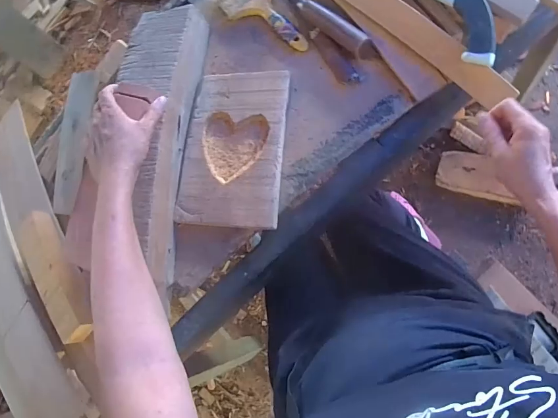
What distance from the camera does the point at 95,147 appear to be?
44.8 centimetres

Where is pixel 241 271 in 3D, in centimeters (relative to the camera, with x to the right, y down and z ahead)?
(-5.2, 8.3, 54.8)

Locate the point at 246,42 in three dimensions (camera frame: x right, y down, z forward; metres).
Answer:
(-0.062, -0.258, 0.603)

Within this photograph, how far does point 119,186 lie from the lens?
1.363ft

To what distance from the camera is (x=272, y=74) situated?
55.7 cm

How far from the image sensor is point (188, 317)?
0.564m

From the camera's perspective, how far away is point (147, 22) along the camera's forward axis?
571 millimetres

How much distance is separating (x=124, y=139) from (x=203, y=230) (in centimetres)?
17.8

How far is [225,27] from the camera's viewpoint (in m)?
0.619

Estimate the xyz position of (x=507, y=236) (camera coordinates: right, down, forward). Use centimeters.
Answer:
(64.8, 8.4, 103.2)

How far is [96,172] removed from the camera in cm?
44.8

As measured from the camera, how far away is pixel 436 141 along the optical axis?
114.9 centimetres

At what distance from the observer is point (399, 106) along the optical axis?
51.3cm

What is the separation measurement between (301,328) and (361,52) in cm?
39.2
